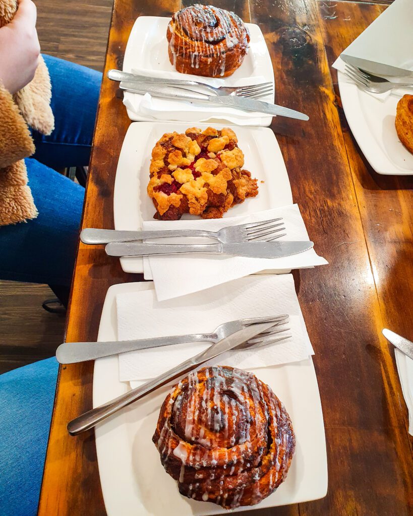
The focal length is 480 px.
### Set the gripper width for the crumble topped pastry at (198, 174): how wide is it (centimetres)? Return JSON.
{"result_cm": 9.5}

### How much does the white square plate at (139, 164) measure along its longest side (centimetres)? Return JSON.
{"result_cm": 17.7}

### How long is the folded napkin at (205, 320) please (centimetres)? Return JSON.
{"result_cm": 16.2}

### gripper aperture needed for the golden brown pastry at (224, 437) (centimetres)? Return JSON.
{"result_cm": 10.4}

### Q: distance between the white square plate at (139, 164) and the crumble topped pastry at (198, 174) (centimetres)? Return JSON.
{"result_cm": 6.7}

